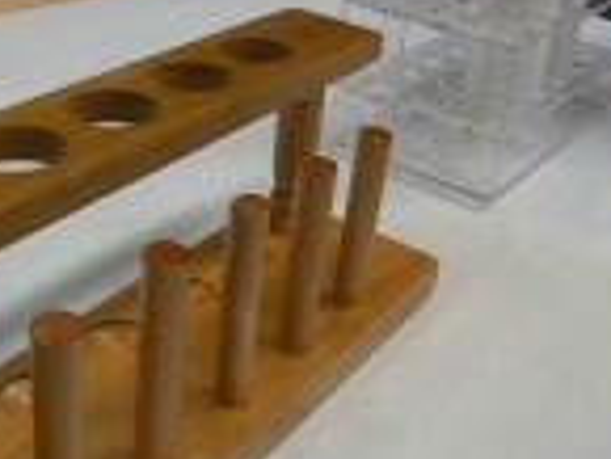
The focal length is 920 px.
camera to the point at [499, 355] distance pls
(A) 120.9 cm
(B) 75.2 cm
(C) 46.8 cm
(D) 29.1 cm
D
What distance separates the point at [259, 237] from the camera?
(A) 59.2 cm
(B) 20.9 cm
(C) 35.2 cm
B
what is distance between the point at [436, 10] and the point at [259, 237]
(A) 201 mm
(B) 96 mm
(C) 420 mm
A
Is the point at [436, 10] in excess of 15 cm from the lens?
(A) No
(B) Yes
B
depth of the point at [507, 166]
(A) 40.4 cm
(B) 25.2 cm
A
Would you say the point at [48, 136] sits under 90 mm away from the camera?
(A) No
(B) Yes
A
